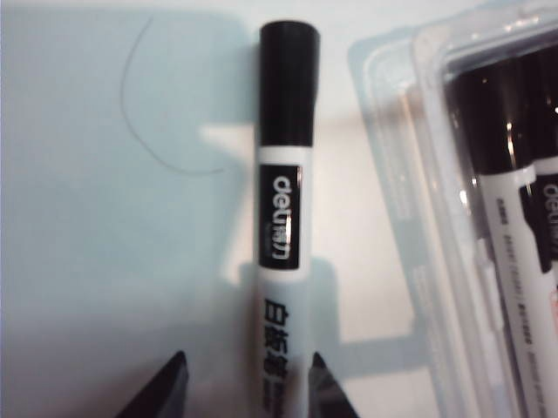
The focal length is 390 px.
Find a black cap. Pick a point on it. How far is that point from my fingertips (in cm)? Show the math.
Where the fingertips would meet: pixel (247, 368), depth ≈ 9.5 cm
Black cap: pixel (289, 48), depth ≈ 9.8 cm
Forward = object depth - fingertip depth = 9.8 - 9.5 = 0.3 cm
Right of the fingertips ≈ 1.0 cm
Down from the fingertips ≈ -7.8 cm
Straight-line distance = √(forward² + right² + down²) = √(0.3² + 1.0² + (-7.8)²) = 7.9 cm
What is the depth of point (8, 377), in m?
0.11
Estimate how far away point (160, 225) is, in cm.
10.9
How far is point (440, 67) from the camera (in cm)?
11.8
